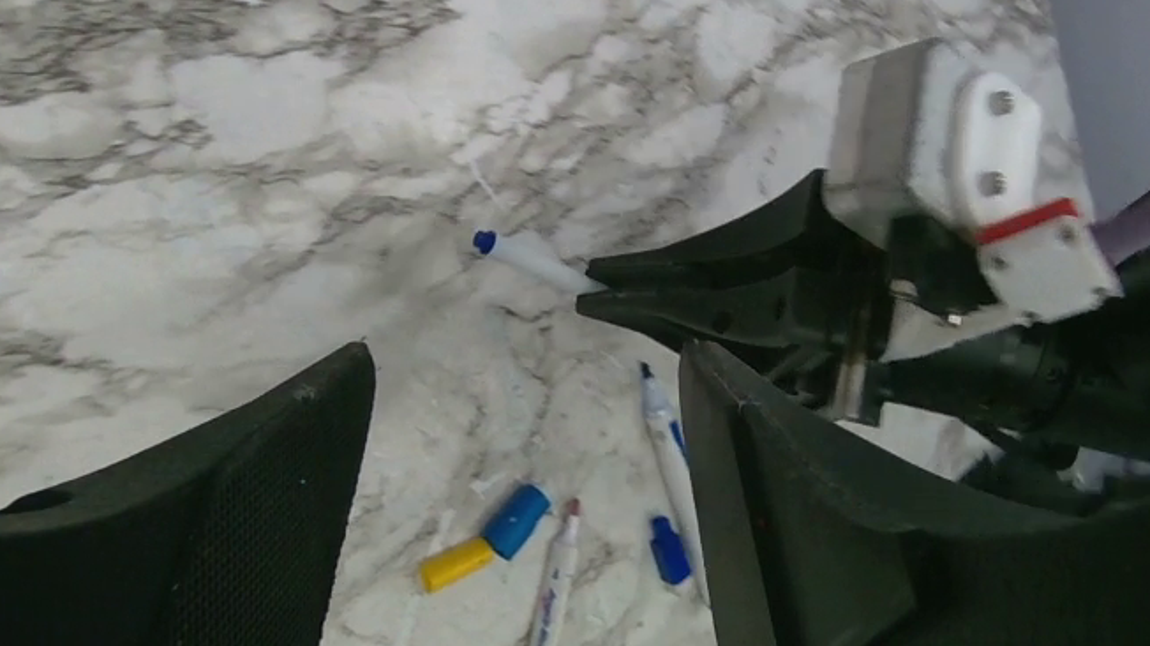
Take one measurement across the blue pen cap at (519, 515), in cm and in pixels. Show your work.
Physical size ~ 3.0 cm
Edges: (494, 547), (539, 491)
Size in pixels = sqrt((539 - 494)**2 + (547 - 491)**2) = 72 px
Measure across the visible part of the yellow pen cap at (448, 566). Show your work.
Physical size ~ 3.0 cm
Edges: (422, 580), (489, 546)
Size in pixels = sqrt((489 - 422)**2 + (580 - 546)**2) = 75 px
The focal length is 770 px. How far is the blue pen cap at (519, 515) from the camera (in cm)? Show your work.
Distance = focal length * physical size / size in pixels = 770 * 3.0 / 72 = 32.1 cm
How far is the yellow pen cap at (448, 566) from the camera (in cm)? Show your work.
Distance = focal length * physical size / size in pixels = 770 * 3.0 / 75 = 30.8 cm
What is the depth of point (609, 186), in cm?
38.2
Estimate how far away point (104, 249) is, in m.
0.26
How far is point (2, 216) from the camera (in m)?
0.25
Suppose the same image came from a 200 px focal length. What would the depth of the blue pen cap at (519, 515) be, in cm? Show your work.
Distance = focal length * physical size / size in pixels = 200 * 3.0 / 72 = 8.3 cm
